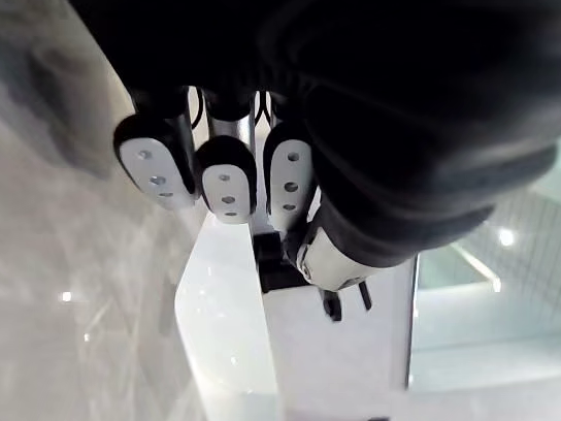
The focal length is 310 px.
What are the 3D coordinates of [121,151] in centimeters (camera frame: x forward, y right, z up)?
(9.9, -5.0, 1.8)

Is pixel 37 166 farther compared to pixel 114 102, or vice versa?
pixel 114 102

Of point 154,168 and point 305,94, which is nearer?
point 305,94

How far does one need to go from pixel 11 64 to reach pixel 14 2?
0.070 ft

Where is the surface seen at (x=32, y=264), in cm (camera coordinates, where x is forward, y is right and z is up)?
(14.2, -11.3, -2.5)

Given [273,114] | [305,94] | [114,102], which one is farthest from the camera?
[114,102]

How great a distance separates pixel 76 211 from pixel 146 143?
0.087 m

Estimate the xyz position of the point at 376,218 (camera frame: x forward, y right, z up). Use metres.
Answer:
(0.066, 0.020, -0.002)

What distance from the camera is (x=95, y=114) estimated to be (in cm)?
15.1

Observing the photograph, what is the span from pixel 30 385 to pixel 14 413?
0.220 ft

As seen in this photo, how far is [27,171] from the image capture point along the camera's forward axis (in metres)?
0.116

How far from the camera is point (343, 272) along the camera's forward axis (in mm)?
100

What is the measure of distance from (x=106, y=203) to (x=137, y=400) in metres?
0.127

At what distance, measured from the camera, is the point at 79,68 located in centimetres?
13.9

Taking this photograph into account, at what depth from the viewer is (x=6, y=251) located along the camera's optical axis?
128 mm

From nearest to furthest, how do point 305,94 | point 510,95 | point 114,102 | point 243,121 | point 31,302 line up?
1. point 510,95
2. point 305,94
3. point 243,121
4. point 31,302
5. point 114,102

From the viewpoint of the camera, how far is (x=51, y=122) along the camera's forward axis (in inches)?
4.98

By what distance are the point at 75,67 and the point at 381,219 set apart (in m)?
0.144

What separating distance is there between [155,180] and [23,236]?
7.7 centimetres

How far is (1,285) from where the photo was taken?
0.123 m

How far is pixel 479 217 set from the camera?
0.216 ft

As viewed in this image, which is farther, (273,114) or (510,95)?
(273,114)

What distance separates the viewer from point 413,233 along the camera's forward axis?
67 mm
